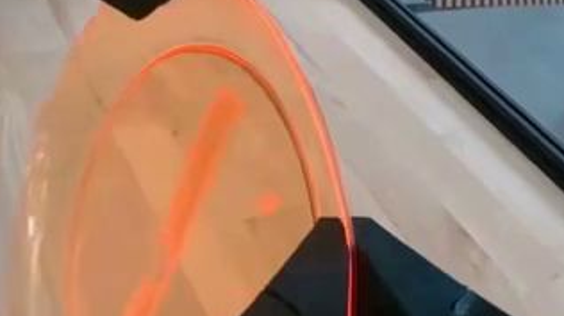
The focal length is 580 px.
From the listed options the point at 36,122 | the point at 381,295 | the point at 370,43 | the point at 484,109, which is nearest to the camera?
the point at 381,295

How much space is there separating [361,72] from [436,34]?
97mm

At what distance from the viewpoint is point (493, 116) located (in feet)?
1.59

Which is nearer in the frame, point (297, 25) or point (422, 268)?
point (422, 268)

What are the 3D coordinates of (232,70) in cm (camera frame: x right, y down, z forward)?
(-1.3, -2.3, 15.4)

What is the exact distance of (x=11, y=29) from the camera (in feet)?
1.37

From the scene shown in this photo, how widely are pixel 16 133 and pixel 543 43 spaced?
108.76 inches

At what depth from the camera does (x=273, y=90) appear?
5.58 inches

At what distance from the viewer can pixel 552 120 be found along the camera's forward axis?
2.24 m

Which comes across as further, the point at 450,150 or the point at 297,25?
the point at 297,25

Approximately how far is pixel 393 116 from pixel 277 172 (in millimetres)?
329

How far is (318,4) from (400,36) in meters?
0.09

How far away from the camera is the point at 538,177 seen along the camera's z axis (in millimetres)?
450

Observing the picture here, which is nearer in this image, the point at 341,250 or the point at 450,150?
the point at 341,250

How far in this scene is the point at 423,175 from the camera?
418 millimetres

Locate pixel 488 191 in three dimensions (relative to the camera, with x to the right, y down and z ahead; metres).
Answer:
(0.151, 0.025, 0.423)

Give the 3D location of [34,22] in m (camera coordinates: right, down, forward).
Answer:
(-0.185, -0.102, 0.431)

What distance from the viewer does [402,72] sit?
0.51 metres

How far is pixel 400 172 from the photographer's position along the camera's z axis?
41.3 cm

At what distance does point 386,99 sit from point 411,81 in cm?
4.5

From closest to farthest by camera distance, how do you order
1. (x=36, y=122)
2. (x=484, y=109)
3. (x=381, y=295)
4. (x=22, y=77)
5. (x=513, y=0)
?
1. (x=381, y=295)
2. (x=36, y=122)
3. (x=22, y=77)
4. (x=484, y=109)
5. (x=513, y=0)

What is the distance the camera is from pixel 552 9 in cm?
297.4

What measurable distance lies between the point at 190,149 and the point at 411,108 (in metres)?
0.34
